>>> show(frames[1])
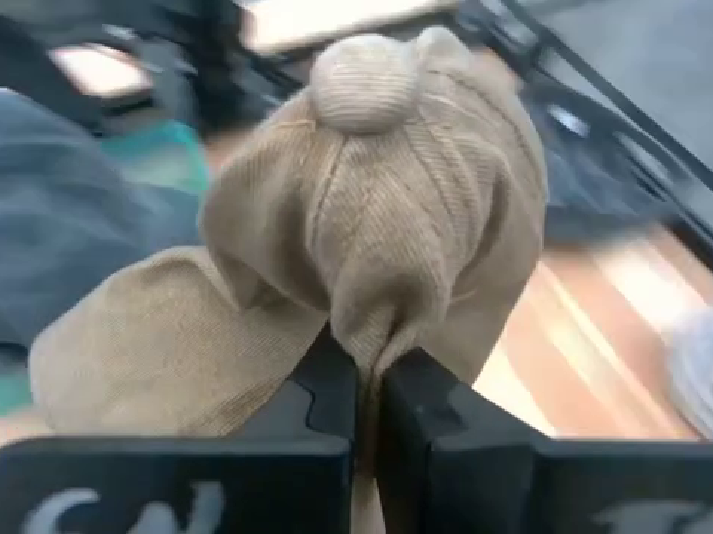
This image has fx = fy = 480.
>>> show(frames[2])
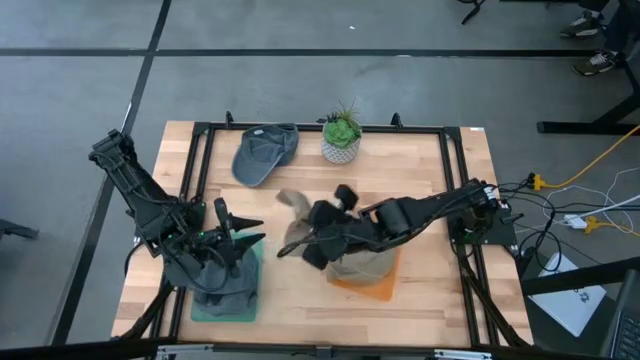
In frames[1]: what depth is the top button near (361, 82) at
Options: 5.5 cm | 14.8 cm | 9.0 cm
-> 9.0 cm
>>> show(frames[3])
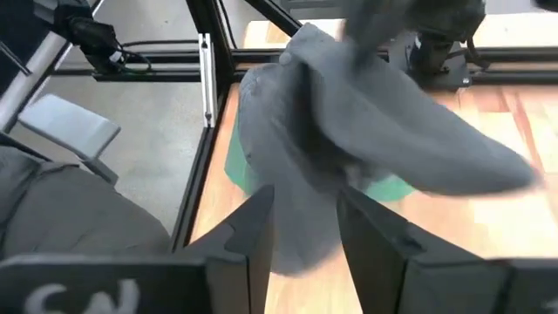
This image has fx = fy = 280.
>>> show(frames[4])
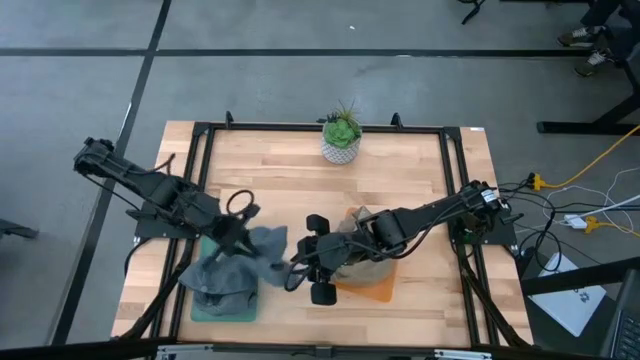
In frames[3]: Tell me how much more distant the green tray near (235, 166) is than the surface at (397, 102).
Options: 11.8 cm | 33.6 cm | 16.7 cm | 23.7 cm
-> 23.7 cm
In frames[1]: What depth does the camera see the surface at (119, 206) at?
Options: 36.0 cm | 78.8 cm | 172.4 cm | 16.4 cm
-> 36.0 cm
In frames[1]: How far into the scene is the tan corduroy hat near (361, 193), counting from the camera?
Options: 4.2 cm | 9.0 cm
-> 9.0 cm
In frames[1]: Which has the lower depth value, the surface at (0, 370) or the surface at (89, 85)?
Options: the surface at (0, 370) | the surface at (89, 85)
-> the surface at (0, 370)
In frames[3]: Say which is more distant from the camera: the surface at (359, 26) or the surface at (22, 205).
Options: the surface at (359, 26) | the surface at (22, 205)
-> the surface at (22, 205)
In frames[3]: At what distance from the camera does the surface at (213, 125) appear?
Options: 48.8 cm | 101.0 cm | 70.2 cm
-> 48.8 cm
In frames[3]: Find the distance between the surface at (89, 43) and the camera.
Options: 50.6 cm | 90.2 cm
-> 50.6 cm
